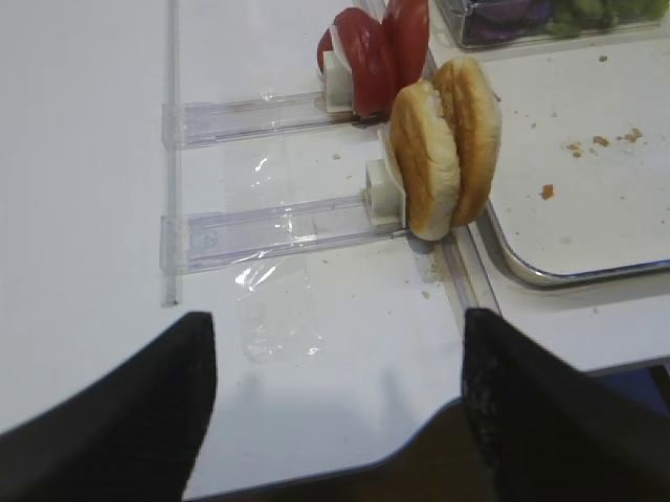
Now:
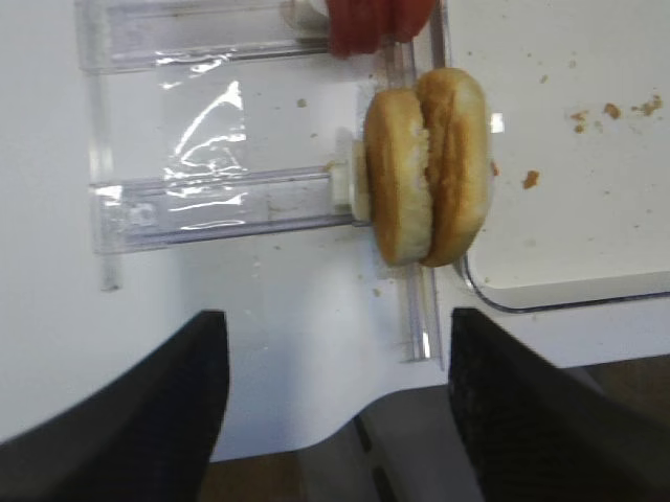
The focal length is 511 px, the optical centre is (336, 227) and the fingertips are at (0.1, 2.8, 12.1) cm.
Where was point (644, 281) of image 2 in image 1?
out of view
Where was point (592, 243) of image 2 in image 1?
[625, 237]
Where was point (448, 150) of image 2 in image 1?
[457, 97]
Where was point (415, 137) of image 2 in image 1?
[428, 91]
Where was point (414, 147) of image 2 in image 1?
[428, 97]
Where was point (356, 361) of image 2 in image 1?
[414, 363]
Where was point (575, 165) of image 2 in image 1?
[583, 180]
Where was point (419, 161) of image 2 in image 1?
[435, 105]
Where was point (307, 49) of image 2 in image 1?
[337, 124]
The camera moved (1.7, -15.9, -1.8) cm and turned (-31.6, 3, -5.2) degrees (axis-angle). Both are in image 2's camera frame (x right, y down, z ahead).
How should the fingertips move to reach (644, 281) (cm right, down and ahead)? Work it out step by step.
Match in image 1: out of view, so can't triangulate
Estimated depth ≈ 30.1 cm
Right of the camera ≈ 17.9 cm
Down from the camera ≈ 3.2 cm
From the fingertips = (right, down, depth) - fingertips = (17.9, 3.2, 30.1) - (0.1, 2.8, 12.1) = (17.8, 0.4, 18.0) cm
Would closing now pinch that exact spot? no
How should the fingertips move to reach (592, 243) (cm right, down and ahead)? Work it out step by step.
Match in image 1: (625, 237)
Lens distortion: small
With the camera's turn undone = (625, 237) rotated by (31.6, -3, 5.2) degrees = (639, -38)
Shift in y = -38 - 243 = -281 px
Pixels from centre = -38 - 227 = -265 px
Depth = (focal length · move down - pixels from centre · move ahead) / shift = (511 · (-15.9) - (-265) · (-1.8)) / (-281) = (-8124.9 - 477) / (-281) = -8601.9 / (-281) = 30.6 cm
Right of the camera = (x - centre x) · depth / focal length = (592 - 336) · 30.6 / 511 = 15.3 cm
Down from the camera = (y - centre y) · depth / focal length = (243 - 227) · 30.6 / 511 = 1.0 cm
From the fingertips = (right, down, depth) - fingertips = (15.3, 1.0, 30.6) - (0.1, 2.8, 12.1) = (15.2, -1.8, 18.5) cm
Would closing now pinch that exact spot? no
